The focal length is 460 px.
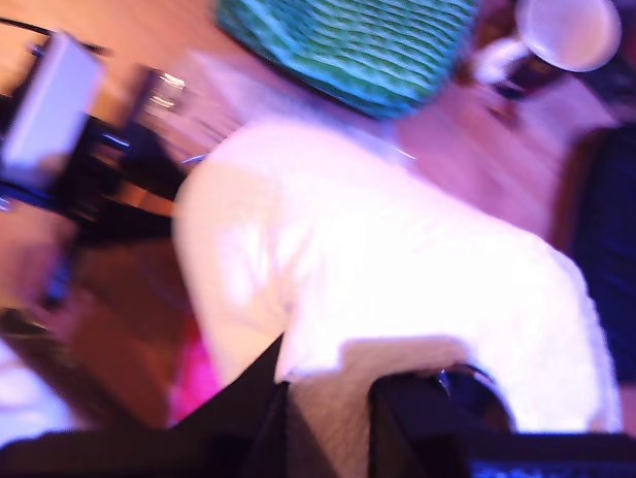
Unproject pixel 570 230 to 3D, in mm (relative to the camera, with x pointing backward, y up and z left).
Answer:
(-416, 7, -224)

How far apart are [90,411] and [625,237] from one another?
18.22 inches

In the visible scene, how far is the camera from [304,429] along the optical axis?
0.308ft

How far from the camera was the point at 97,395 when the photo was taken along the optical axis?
37.4 cm

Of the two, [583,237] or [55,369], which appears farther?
[583,237]

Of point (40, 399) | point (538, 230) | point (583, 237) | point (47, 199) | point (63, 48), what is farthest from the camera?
point (538, 230)

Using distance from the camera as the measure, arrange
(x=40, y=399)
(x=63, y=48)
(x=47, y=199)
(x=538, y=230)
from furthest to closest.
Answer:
(x=538, y=230) > (x=40, y=399) > (x=47, y=199) > (x=63, y=48)

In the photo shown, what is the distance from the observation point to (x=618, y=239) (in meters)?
0.399

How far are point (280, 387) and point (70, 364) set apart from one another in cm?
34.6

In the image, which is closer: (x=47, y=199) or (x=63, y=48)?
(x=63, y=48)

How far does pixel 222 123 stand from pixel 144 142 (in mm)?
136

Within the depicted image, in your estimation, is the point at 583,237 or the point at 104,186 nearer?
the point at 104,186

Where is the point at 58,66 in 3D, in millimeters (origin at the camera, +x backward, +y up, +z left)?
(-203, 75, 112)

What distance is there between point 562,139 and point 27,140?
445mm

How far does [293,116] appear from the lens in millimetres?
422

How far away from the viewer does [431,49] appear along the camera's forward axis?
403 mm

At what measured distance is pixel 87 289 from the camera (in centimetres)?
38.5

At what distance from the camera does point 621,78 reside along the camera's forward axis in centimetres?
43.0

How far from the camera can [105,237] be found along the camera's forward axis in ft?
0.913

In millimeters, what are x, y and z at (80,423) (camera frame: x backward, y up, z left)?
(-366, -144, 185)

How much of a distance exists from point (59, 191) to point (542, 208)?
1.315 ft

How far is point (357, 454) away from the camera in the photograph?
0.094m

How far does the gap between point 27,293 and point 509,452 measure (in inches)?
16.31
